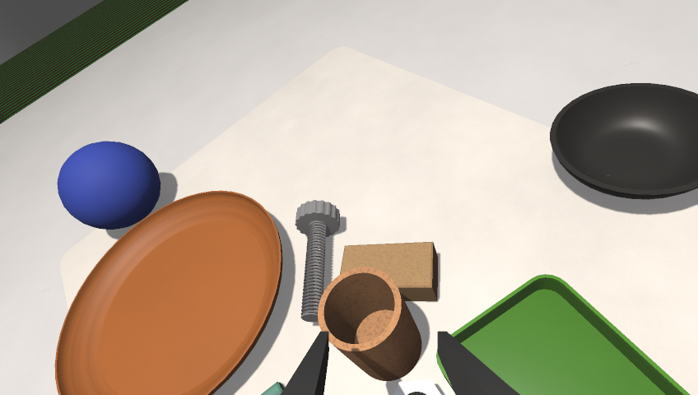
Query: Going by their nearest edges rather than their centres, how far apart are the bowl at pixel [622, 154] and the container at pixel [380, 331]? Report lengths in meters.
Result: 0.11 meters
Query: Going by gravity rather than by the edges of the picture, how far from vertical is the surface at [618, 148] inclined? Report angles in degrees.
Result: 90°
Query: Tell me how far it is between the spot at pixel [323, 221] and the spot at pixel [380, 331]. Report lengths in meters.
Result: 0.08 meters
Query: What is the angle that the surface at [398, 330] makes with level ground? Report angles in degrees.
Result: 90°
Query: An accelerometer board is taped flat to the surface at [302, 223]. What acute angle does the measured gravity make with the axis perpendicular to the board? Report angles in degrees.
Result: 90°
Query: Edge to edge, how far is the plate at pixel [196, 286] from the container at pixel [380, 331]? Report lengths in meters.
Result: 0.05 meters
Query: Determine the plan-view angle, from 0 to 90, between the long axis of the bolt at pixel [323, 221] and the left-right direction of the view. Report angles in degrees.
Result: 90°
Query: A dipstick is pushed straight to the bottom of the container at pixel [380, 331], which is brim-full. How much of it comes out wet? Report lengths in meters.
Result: 0.04 meters
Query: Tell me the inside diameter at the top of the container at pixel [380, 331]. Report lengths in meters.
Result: 0.03 meters
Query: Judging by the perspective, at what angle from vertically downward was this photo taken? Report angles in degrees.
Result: 43°
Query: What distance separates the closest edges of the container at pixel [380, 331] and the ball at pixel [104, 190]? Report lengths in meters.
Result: 0.20 meters
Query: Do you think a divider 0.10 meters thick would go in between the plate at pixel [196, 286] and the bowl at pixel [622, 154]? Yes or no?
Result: yes
